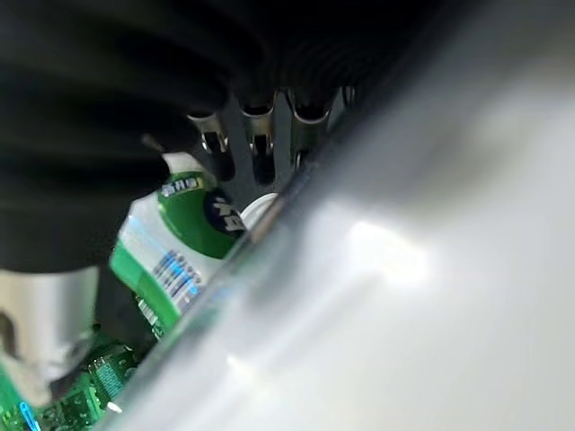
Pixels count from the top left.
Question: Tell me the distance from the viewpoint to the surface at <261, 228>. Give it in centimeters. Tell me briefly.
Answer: Roughly 8.4cm.

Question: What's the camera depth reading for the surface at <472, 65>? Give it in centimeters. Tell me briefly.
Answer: It's 6.2cm away.

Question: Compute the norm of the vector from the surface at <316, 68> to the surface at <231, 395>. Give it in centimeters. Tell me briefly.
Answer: Just about 9.1cm.

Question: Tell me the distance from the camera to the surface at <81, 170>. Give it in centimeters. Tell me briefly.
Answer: I'd estimate 6.5cm.

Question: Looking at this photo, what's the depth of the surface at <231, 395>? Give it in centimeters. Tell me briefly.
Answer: The camera is 7.2cm from the surface at <231, 395>.

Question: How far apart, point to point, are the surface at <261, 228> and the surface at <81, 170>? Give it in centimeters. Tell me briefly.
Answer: 4.7cm or so.

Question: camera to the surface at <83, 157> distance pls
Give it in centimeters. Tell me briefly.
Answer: The camera is 6.2cm from the surface at <83, 157>.

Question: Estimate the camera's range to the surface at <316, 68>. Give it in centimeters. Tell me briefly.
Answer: That's 8.0cm.

